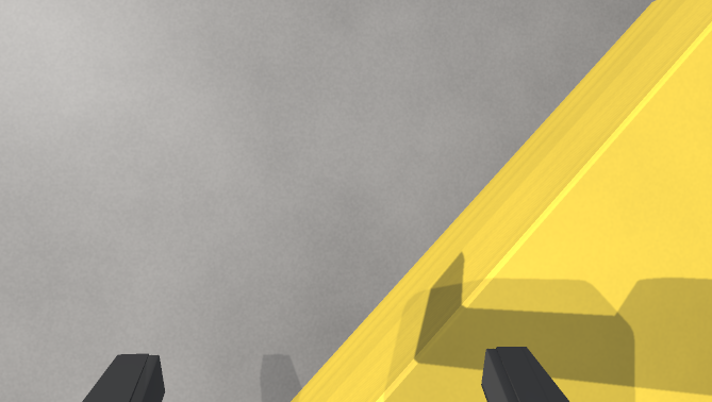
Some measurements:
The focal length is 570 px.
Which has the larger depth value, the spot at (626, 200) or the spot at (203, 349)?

The spot at (203, 349)

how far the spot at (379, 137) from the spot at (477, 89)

2.8 cm

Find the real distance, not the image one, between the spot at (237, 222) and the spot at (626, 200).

8.3 cm

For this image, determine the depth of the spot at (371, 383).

10.8 cm

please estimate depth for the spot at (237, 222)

13.5 cm

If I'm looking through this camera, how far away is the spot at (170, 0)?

13.2 cm

